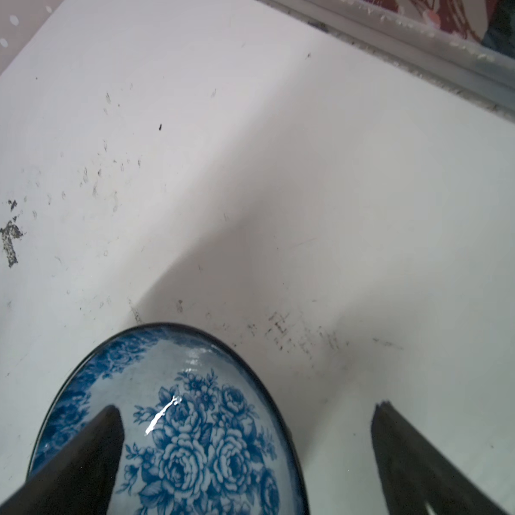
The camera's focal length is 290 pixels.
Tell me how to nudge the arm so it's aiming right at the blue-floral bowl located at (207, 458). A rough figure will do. Left by 18 millimeters; down by 59 millimeters
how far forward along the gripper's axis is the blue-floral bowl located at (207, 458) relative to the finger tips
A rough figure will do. 22 millimeters
